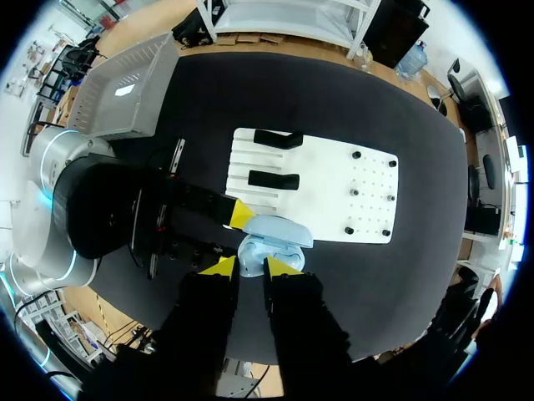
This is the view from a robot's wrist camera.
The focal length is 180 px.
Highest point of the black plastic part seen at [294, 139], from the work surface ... 4.1 cm.
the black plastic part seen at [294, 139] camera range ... 22.9 cm.
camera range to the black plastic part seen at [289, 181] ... 23.0 cm.
